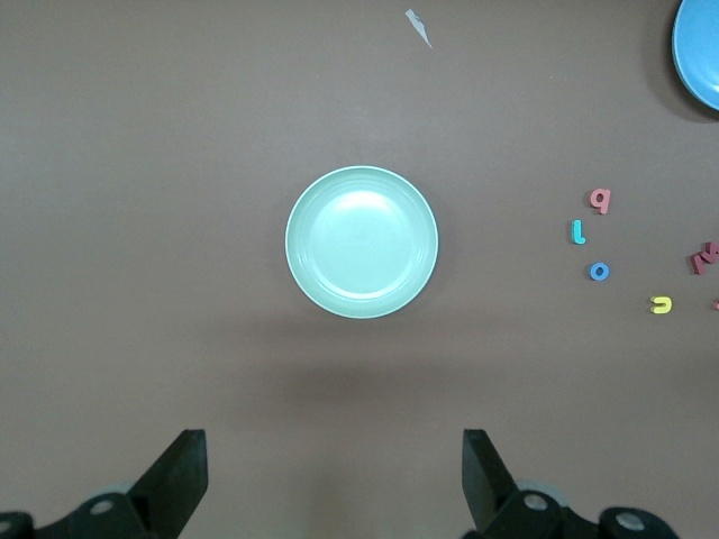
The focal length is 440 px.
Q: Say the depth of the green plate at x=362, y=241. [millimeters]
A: 580
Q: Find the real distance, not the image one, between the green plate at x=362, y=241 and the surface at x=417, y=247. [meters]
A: 0.073
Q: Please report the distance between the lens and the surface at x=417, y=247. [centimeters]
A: 57.8
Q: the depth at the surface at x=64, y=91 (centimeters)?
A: 55.8
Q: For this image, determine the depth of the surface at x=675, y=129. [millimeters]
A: 567
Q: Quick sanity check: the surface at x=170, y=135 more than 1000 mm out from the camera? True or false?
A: False
